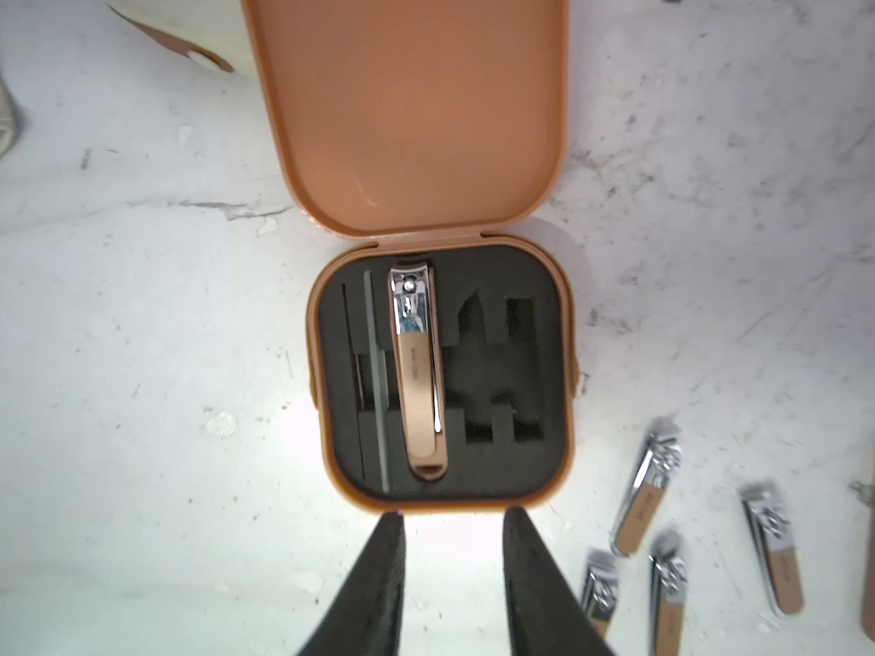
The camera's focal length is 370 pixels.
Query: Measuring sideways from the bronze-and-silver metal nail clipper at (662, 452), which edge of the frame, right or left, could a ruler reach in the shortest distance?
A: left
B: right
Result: B
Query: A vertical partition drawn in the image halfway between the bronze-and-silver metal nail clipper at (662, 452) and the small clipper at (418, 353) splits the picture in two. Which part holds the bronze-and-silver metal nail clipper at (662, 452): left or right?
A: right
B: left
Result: A
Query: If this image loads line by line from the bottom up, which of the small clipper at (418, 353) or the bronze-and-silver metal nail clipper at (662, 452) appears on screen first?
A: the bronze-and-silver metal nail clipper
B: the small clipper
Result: A
